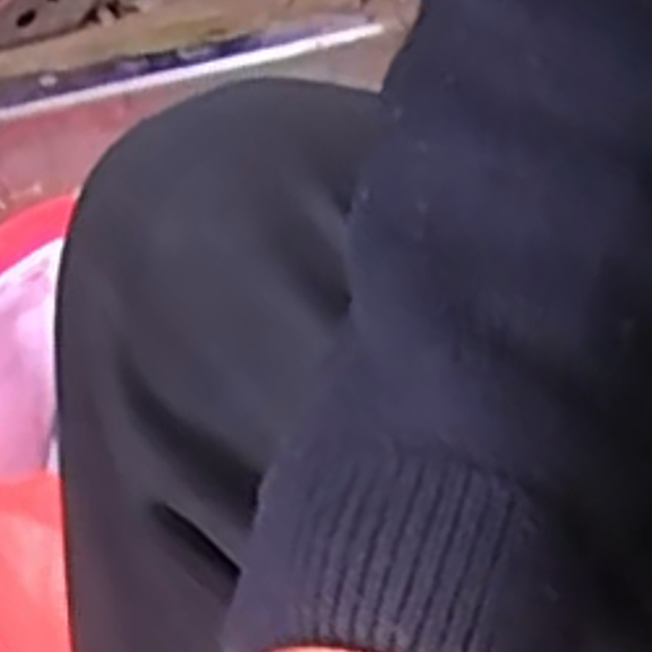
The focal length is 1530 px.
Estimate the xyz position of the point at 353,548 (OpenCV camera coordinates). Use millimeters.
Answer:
(5, 42, 290)

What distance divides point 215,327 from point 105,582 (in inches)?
4.49

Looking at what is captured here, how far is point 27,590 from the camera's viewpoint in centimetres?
78.1

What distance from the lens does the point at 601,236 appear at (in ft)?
1.062

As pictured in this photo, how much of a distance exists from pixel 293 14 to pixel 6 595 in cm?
48.2

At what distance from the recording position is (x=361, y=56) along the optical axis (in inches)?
41.39

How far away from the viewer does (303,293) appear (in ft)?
1.368

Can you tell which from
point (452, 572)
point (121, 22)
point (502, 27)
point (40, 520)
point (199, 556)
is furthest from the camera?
point (121, 22)

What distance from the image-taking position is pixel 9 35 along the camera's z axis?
1.037 metres

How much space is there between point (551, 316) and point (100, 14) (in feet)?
2.671

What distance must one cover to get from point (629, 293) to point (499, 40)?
6.4 centimetres

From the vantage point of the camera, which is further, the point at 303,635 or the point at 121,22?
the point at 121,22

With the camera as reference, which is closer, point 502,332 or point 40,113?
point 502,332

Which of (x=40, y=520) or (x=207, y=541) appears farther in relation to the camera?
(x=40, y=520)

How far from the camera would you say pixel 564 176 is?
0.325m

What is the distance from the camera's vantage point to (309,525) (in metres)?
0.302

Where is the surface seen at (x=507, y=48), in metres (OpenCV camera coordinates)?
(0.040, -0.061, 0.341)

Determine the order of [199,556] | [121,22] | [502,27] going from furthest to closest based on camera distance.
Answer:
[121,22] > [199,556] > [502,27]

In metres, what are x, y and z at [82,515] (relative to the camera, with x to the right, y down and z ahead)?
(-0.078, 0.061, 0.488)

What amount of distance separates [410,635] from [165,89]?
76.4cm

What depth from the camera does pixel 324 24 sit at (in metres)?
1.067

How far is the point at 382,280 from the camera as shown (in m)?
0.332

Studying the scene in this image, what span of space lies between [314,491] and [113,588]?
19.8 cm
